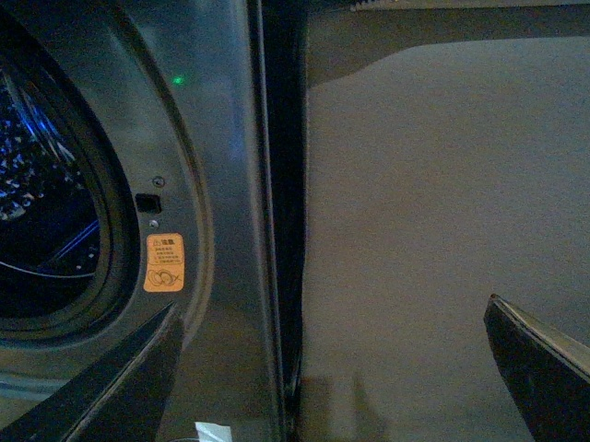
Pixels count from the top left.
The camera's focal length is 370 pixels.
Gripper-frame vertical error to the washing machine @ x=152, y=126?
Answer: up by 1.0 cm
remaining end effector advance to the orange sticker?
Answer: approx. 15.5 cm
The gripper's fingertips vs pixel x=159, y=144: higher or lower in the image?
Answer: lower
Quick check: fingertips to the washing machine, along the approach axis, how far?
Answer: approx. 15.0 cm
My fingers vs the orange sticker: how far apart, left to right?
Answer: left by 11.2 cm
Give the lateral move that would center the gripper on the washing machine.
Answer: left by 9.6 cm
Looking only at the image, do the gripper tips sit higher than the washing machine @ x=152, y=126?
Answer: no
